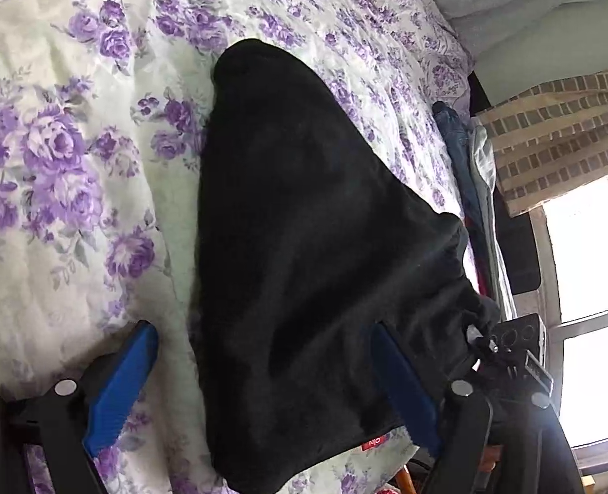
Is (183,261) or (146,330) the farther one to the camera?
(183,261)

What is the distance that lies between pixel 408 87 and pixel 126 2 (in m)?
0.546

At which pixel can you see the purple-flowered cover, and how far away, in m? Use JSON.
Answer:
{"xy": [17, 140], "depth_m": 0.067}

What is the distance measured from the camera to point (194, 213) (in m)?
0.136

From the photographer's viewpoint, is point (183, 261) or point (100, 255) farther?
point (183, 261)

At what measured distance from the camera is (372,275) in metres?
0.167

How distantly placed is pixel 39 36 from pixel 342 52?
0.332 m

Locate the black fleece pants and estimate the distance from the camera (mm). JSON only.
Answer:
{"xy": [302, 240], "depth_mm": 144}

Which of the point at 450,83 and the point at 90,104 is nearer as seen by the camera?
the point at 90,104

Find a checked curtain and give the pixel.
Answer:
[569,129]

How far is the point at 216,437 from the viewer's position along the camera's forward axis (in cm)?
10.4

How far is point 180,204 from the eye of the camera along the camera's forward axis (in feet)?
0.425

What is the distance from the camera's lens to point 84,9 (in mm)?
89

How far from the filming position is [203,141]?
148 mm

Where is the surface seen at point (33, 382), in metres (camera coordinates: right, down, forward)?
(-0.079, 0.042, 0.058)

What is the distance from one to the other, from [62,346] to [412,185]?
383 mm

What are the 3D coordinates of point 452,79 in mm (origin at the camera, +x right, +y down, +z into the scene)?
(458, -486, 744)

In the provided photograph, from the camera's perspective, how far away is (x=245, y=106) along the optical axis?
0.150 meters

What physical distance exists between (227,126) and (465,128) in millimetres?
738

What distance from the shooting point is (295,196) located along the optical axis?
144 mm
